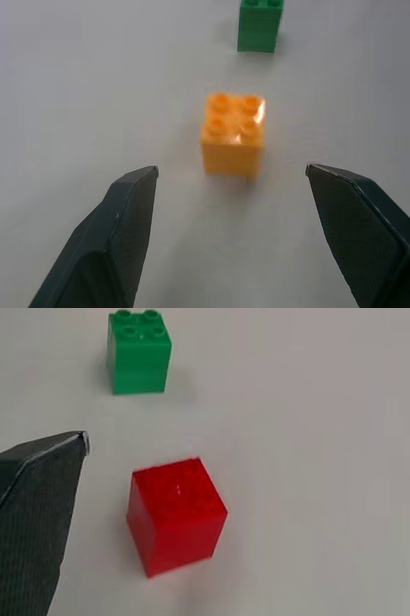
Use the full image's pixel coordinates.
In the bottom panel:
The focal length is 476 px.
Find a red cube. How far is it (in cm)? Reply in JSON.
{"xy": [174, 513], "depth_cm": 17.7}
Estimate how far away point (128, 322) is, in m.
0.260
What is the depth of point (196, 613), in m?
0.188
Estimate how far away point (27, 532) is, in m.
0.070
